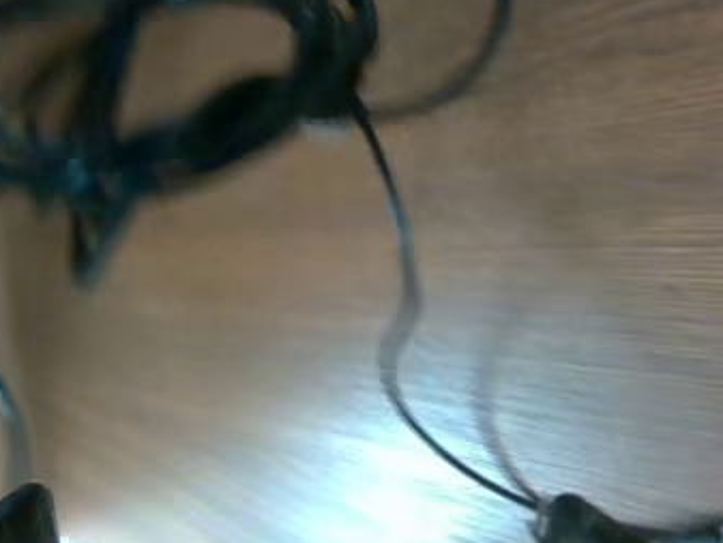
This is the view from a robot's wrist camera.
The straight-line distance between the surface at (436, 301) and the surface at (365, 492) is 12.2 cm.
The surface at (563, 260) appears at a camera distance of 27.2 cm.
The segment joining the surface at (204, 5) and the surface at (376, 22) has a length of 14.8 cm.
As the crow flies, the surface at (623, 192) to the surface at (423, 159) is 9.1 cm.
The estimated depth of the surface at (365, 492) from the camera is 37.4 cm.
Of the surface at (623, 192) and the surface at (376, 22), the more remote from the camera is the surface at (376, 22).
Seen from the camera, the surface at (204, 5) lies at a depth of 41.7 cm.
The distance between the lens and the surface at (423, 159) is 31.3 cm.
